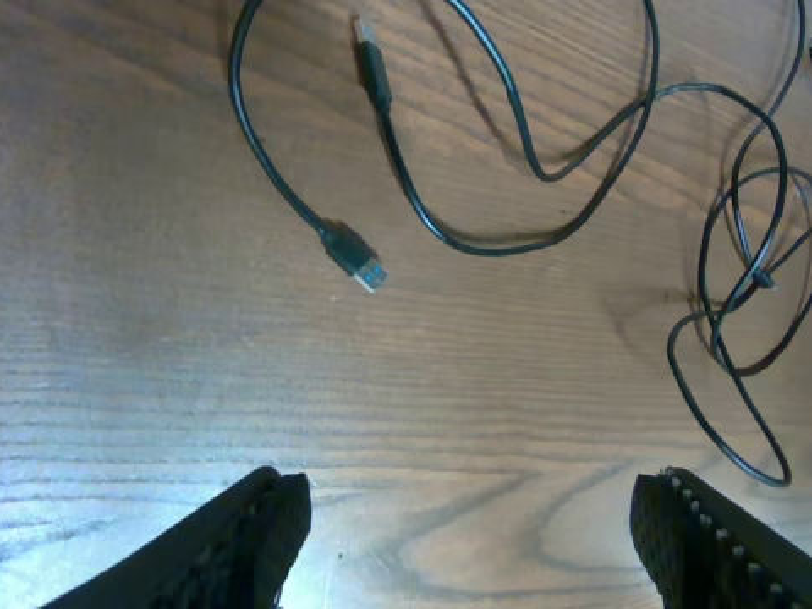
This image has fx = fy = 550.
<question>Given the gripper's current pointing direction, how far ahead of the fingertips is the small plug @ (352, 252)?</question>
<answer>17.9 cm</answer>
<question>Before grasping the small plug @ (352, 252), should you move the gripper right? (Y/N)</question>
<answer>N</answer>
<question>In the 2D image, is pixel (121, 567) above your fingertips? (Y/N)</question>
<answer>N</answer>
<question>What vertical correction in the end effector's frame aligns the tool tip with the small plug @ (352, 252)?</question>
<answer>down by 2.2 cm</answer>
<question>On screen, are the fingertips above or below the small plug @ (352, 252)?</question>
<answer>below</answer>
